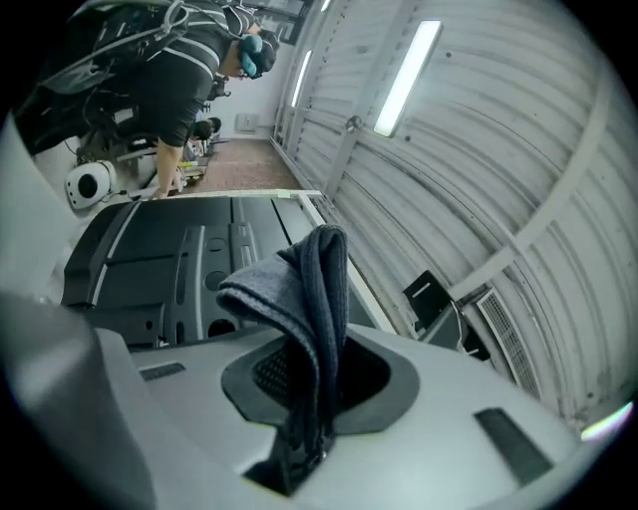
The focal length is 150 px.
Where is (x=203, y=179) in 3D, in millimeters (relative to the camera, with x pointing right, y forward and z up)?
(-1856, 1878, 1127)

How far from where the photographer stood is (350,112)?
173.0cm

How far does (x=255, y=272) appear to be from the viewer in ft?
0.291

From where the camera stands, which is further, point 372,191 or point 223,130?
point 223,130

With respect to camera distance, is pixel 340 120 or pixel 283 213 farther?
pixel 340 120

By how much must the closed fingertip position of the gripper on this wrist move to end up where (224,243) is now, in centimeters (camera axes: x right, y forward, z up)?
(-14.7, 10.8, 6.6)

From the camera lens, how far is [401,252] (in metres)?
1.543

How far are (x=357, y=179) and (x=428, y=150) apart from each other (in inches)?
39.59

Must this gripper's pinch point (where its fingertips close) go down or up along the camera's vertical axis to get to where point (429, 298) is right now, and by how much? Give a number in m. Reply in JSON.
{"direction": "down", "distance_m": 0.066}

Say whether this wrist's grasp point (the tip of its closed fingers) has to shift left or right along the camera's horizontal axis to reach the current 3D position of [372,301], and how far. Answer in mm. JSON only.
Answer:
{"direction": "right", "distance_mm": 169}

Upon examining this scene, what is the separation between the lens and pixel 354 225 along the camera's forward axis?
7.004 feet

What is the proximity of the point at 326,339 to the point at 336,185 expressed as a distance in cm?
254.0

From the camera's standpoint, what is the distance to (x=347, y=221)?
88.70 inches

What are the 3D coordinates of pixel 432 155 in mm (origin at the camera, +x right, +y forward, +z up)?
(1002, 1057, 874)

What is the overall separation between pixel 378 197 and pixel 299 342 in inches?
74.88

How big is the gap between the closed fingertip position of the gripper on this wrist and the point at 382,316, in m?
0.409

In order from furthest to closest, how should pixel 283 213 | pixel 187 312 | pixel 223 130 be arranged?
pixel 223 130 > pixel 283 213 > pixel 187 312

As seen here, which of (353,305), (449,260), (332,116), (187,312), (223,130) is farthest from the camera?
(223,130)

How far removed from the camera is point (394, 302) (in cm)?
135.4

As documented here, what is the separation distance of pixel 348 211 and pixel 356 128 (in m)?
1.142

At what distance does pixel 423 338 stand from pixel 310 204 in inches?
33.15

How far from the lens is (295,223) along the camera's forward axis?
0.481 metres

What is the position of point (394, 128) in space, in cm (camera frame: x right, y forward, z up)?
(57.7, 94.4, 98.4)

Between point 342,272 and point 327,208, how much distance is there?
6.880 ft

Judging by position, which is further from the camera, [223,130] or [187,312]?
[223,130]

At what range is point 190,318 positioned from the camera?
0.420ft

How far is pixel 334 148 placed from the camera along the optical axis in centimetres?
221.1
